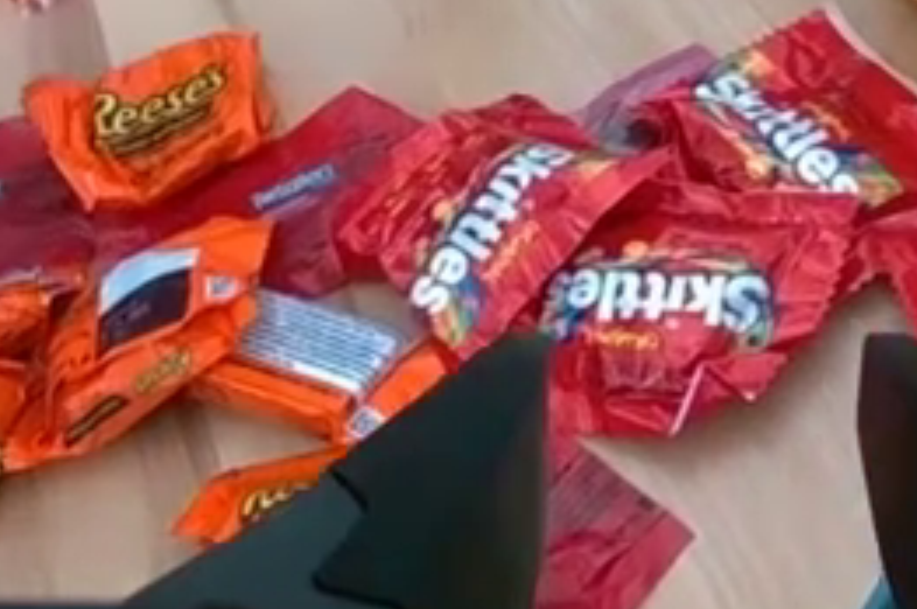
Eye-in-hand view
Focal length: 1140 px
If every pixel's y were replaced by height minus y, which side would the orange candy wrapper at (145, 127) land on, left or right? left
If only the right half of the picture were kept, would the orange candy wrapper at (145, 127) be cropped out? yes
